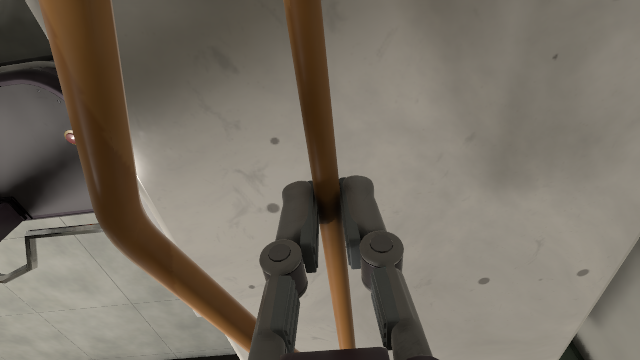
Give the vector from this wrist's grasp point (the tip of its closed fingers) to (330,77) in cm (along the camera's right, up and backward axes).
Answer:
(0.4, 8.9, -11.6)

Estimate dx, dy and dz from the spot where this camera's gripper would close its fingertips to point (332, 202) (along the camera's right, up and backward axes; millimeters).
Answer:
(1, 4, 4)

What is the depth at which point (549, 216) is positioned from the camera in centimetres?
32.2

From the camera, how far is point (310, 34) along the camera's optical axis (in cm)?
8.2

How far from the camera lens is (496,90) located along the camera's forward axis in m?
0.243

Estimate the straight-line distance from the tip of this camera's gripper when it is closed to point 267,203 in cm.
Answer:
19.5

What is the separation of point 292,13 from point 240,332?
0.153 metres

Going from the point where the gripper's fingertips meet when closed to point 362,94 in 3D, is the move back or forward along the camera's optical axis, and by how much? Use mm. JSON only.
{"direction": "forward", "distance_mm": 124}

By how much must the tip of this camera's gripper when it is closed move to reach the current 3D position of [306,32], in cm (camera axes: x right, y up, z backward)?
(-0.7, 5.0, 3.8)

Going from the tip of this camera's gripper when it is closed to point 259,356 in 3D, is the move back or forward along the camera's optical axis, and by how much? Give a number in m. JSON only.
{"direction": "back", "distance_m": 0.045}

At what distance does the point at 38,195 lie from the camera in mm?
1026

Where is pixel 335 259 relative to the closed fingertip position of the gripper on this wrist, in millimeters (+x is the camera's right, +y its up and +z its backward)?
(3, -22, -14)

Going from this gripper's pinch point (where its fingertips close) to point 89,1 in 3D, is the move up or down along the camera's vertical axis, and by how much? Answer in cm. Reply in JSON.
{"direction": "up", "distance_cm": 5.6}

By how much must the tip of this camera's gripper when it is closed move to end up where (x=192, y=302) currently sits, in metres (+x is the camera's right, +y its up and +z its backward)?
(-0.063, -0.045, -0.027)

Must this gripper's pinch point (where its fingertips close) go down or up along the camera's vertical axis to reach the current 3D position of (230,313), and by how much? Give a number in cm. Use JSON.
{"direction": "down", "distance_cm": 5.6}

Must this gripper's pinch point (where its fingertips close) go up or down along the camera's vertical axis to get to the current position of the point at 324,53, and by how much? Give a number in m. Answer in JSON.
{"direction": "up", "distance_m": 0.047}

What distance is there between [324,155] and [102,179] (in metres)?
0.075

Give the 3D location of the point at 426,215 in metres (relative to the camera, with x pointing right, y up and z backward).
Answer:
(0.108, -0.036, -0.318)

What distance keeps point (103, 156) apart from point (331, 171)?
0.074 meters

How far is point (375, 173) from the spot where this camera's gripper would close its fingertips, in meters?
0.175
